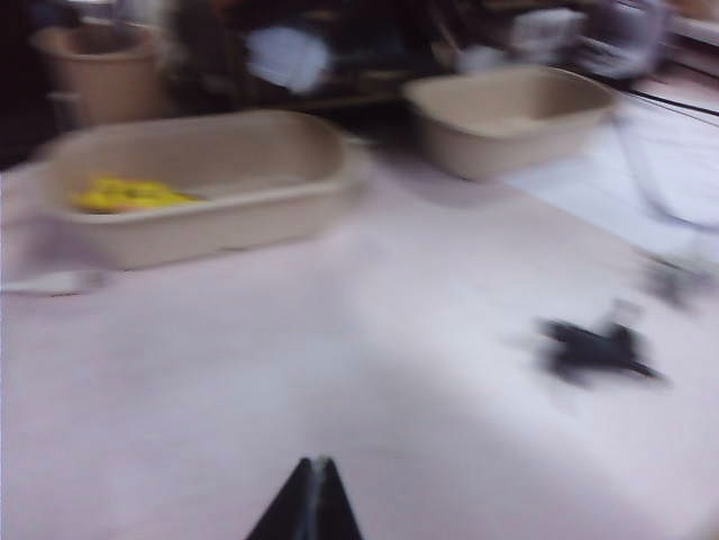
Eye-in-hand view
How far back from the lens is the point at (x=492, y=124) (millimetres)? Tell me briefly. -> It's about 481 mm away.
Depth of the point at (x=531, y=217) from the viewer (millimetres)? Tell me briefly. -> Looks like 370 mm.
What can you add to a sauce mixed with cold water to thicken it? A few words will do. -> Cornstarch, as a slurry
how far away is the point seen at (x=595, y=350) from the camera in this shot
Use millimetres. Tell me briefly. -> 259 mm.
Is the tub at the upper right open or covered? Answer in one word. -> Open
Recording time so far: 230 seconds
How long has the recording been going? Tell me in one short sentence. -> It has been recording for 230 seconds.
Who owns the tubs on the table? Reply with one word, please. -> Unknown
Would you say the point at (x=339, y=359) or the point at (x=211, y=28) is farther from the camera? Tell me briefly. -> The point at (x=211, y=28).
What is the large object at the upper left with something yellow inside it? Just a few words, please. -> A beige plastic tub
